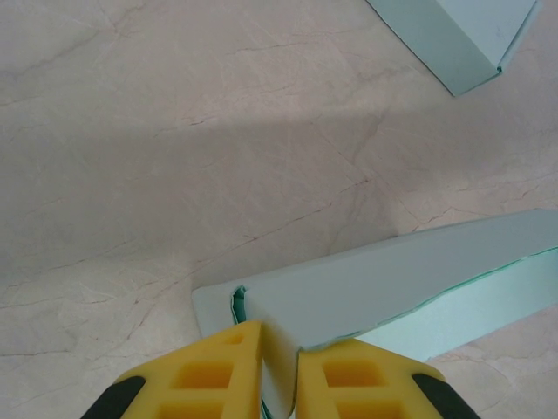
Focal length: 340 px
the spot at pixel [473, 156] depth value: 29.6 cm
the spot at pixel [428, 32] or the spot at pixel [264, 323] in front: the spot at pixel [264, 323]
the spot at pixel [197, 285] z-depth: 19.8 cm
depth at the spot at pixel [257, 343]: 7.7 cm
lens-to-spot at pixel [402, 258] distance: 13.3 cm
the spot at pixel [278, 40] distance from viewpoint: 24.3 cm
